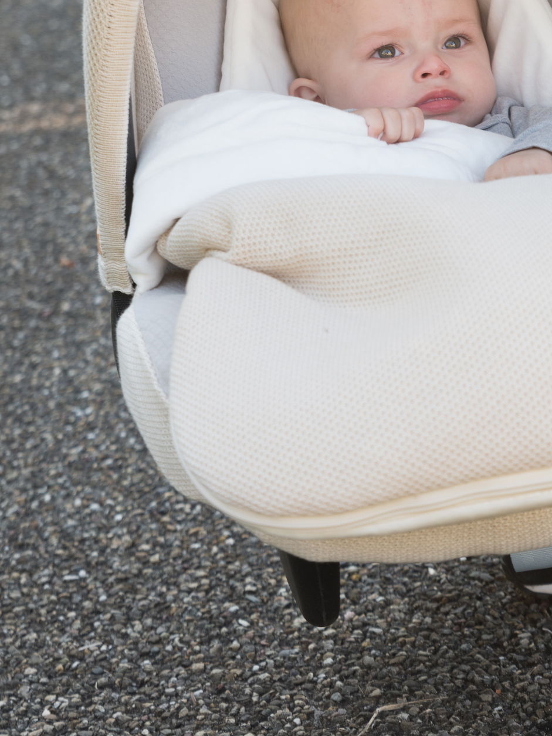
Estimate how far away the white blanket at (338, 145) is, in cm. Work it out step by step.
Endpoints: (129, 266), (511, 140)
True span ~ 25.5 cm
Span in the image = sqrt((511 - 129)**2 + (266 - 140)**2) = 402 px
Focal length ~ 3690 px
Depth = focal length * true span / span in the image = 3690 * 25.5 / 402 = 234.1 cm
